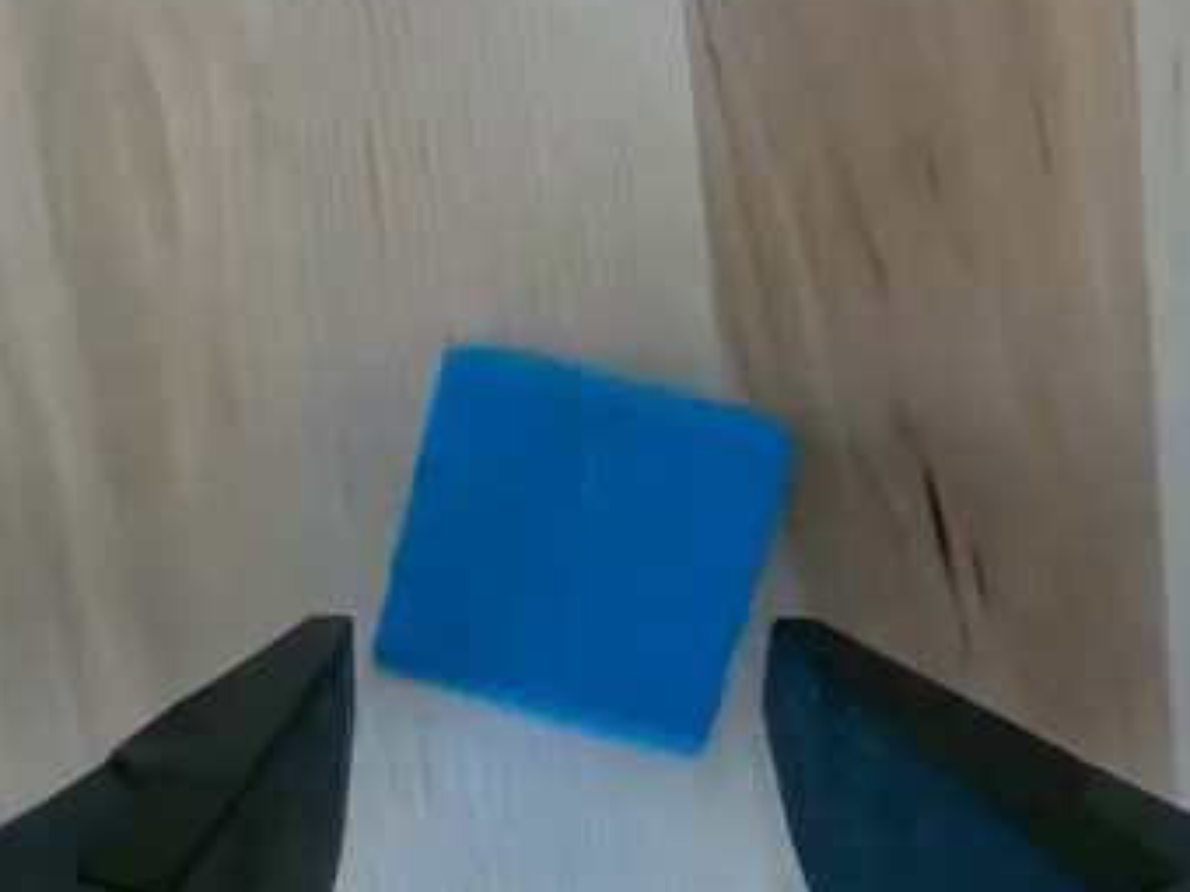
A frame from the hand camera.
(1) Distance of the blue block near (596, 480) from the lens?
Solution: about 11.0 cm
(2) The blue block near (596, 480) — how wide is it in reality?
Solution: about 3.4 cm
